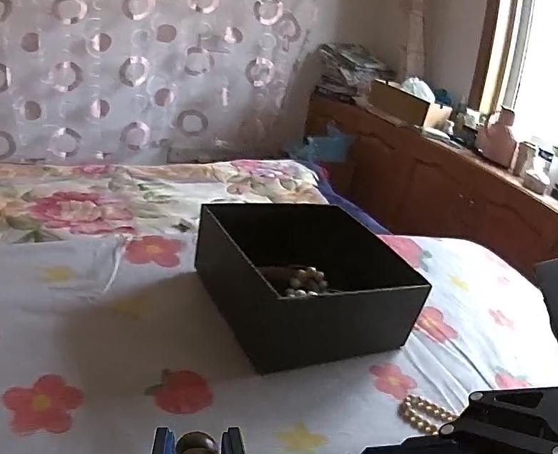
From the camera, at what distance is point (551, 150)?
62.29 inches

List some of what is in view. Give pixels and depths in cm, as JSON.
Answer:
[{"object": "box", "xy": [315, 303], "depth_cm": 24.5}, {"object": "bed", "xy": [86, 303], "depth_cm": 28.1}]

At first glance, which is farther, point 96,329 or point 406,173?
point 406,173

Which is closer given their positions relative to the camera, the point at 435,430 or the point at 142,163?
the point at 435,430

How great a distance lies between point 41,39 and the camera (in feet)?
5.276

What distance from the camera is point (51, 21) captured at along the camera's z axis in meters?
1.595

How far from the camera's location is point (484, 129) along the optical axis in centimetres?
174.3

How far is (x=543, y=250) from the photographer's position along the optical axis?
4.255ft

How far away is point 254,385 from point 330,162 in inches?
72.70

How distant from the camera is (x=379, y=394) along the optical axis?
0.263 m

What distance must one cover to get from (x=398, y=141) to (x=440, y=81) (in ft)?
1.886

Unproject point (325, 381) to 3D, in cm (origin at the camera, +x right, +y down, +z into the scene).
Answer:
(3.1, 9.4, 26.2)

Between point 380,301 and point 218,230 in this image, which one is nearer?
point 380,301

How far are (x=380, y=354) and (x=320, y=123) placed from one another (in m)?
2.112

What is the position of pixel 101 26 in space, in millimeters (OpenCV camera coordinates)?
(-722, -941, 1719)

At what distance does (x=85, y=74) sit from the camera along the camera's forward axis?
1.777 m

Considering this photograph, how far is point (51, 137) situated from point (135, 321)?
185.8 centimetres

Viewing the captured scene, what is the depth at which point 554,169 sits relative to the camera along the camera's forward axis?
1.533m
